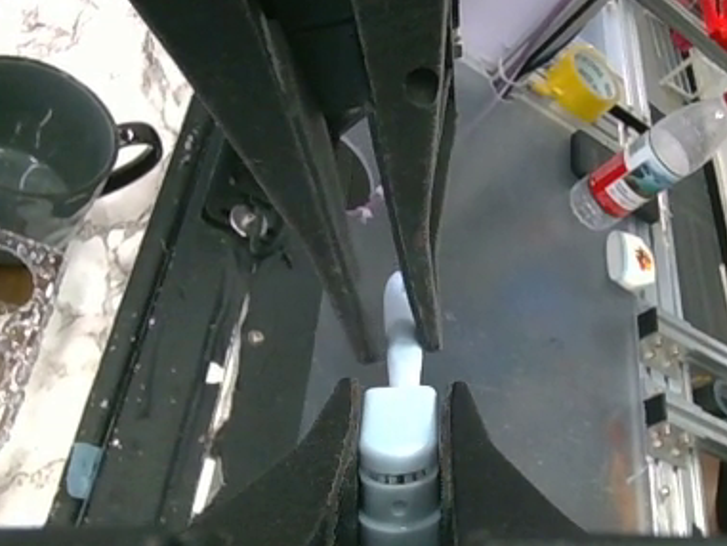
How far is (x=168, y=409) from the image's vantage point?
1.663 ft

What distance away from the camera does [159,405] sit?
1.657 feet

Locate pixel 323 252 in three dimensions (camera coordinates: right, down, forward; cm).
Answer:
(-1.0, -0.5, 19.6)

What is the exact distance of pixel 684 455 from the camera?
76.1cm

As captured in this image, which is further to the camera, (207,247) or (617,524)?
(617,524)

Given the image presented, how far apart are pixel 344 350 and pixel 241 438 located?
11.7cm

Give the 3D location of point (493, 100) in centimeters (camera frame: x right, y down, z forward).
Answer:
(15.3, -20.2, 87.5)

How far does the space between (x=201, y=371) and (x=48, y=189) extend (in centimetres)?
15.2

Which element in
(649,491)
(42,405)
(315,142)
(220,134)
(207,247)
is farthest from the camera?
(649,491)

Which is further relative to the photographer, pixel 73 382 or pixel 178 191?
pixel 178 191

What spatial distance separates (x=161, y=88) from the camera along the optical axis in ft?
2.054

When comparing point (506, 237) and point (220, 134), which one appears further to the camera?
point (506, 237)

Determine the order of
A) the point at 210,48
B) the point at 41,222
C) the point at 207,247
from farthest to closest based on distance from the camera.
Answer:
the point at 207,247
the point at 41,222
the point at 210,48

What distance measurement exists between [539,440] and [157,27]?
1.926 feet

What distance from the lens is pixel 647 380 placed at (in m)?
0.792

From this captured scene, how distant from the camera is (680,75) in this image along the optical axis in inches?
118.21

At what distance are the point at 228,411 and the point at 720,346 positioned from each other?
2.012 ft

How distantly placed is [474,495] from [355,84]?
14.4cm

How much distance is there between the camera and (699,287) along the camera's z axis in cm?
242.8

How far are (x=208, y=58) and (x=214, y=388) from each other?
1.302ft

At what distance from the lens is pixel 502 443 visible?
64.2 centimetres

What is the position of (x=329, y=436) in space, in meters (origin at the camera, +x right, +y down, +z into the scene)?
(-0.005, 0.025, 0.113)

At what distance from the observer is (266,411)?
0.539 m
